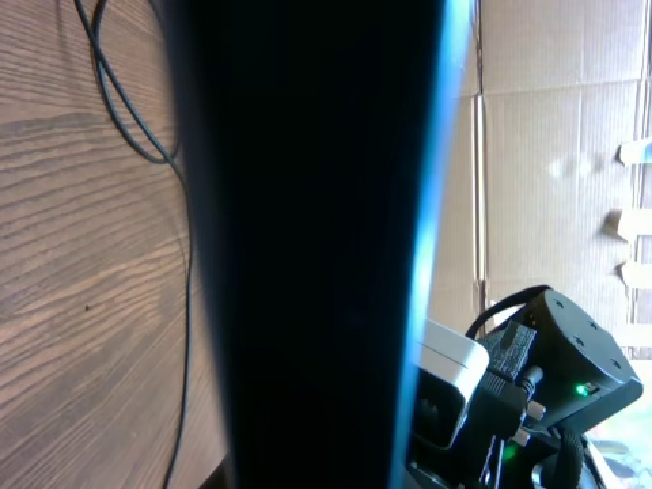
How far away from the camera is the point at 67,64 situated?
31.1cm

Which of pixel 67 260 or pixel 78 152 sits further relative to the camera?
pixel 78 152

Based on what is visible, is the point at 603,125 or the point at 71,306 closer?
the point at 71,306

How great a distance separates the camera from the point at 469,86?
2.840 feet

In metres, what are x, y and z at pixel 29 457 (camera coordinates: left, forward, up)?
(0.173, 0.252, -0.124)

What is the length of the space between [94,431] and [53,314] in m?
0.095

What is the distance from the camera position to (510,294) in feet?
3.143

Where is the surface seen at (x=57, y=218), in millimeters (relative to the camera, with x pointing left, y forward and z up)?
(180, 291, 18)

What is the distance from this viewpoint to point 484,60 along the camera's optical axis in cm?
85.1

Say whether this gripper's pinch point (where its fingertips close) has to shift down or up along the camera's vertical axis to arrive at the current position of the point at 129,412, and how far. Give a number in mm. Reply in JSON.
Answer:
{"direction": "down", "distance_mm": 104}

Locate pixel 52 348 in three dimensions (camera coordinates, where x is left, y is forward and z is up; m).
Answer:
(0.175, 0.277, -0.066)

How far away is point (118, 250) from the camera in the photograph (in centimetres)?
36.0

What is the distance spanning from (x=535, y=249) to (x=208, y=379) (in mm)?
725

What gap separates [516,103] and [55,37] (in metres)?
0.807

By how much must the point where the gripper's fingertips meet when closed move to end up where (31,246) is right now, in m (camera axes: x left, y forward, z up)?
(0.178, 0.171, 0.033)

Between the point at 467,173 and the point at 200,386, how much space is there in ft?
2.195

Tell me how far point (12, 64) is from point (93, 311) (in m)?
0.169

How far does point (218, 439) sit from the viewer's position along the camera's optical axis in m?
0.543

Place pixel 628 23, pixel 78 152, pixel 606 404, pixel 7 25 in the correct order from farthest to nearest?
pixel 628 23 → pixel 78 152 → pixel 7 25 → pixel 606 404

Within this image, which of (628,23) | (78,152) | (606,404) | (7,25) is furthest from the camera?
(628,23)

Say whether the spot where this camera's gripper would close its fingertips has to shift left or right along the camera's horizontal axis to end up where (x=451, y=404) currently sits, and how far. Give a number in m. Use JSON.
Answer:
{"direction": "right", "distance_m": 0.049}

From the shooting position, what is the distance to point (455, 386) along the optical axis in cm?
16.0

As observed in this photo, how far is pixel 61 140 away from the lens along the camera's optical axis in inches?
11.82

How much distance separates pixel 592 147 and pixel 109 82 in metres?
0.873

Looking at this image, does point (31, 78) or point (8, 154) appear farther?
point (31, 78)

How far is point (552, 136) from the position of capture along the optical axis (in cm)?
87.4

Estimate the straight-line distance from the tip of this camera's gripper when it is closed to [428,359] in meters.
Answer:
0.081
